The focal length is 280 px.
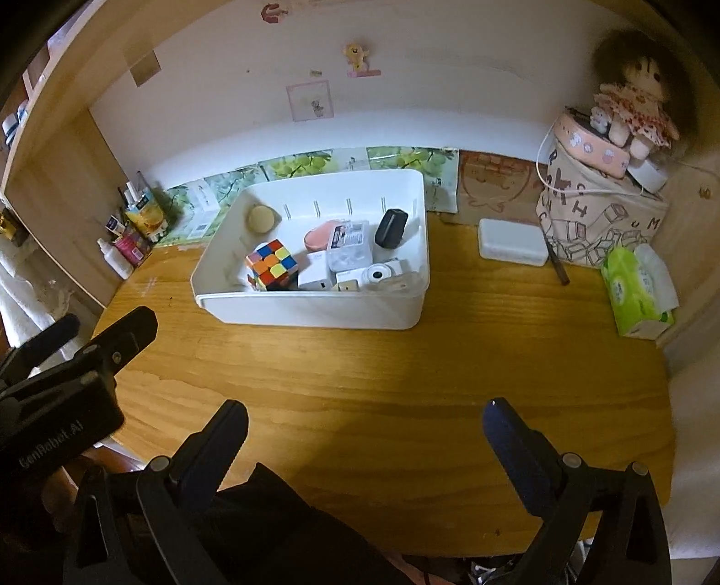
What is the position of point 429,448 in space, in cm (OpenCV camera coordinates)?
(7.2, 16.1, 25.6)

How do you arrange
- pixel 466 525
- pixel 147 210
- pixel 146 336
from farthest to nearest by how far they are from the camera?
1. pixel 147 210
2. pixel 466 525
3. pixel 146 336

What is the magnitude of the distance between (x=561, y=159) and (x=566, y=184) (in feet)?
0.126

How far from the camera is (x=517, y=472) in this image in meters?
0.067

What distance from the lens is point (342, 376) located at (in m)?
0.320

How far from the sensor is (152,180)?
1.722 feet

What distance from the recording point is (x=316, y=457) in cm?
26.5

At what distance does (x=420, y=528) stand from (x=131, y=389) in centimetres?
48.5

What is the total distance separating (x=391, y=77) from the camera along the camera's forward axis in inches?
12.85

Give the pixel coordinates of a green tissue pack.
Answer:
(637, 294)

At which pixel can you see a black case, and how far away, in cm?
(391, 228), 38.7 cm

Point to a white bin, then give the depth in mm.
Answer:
(312, 310), 318 mm

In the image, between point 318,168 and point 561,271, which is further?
point 318,168

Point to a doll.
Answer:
[635,113]

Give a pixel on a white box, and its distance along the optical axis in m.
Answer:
[513, 242], 0.367 m

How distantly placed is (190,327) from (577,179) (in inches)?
24.23

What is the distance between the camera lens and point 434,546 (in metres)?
0.188

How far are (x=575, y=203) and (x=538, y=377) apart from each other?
0.795ft

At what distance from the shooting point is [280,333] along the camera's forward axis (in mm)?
368

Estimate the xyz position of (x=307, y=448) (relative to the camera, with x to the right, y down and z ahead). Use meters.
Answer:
(-0.060, 0.169, 0.273)

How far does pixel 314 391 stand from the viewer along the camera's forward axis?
0.312 metres

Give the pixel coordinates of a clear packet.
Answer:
(347, 247)

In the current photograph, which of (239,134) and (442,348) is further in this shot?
(239,134)
